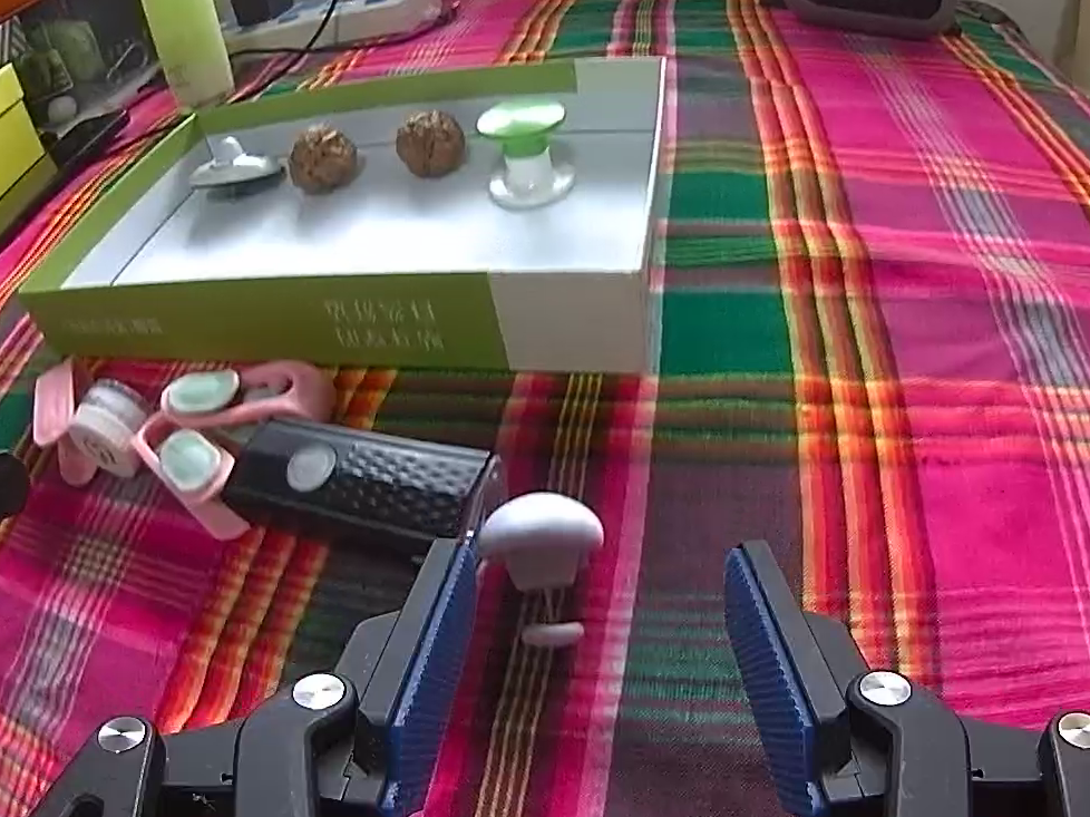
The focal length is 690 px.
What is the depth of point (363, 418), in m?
0.184
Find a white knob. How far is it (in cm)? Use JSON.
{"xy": [539, 536], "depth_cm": 13.0}
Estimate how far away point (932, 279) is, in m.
0.201
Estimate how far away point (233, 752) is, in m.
0.065
